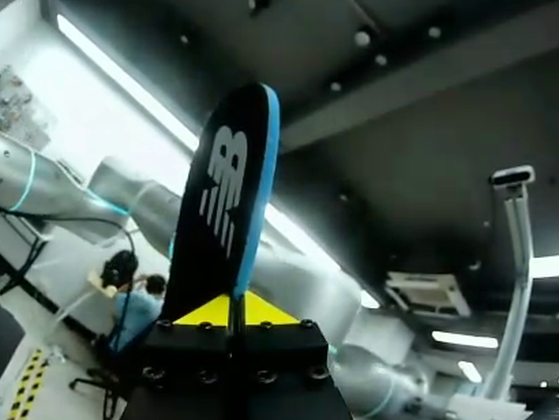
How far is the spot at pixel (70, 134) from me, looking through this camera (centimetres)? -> 242.6 cm.
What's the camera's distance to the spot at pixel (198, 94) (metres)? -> 2.932 m.
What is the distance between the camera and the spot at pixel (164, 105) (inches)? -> 101.3 in.
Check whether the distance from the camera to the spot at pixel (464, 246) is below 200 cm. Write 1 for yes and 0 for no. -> 0
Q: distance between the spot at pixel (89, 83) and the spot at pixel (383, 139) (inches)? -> 132.7 in.
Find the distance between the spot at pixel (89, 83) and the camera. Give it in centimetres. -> 258.8 cm.
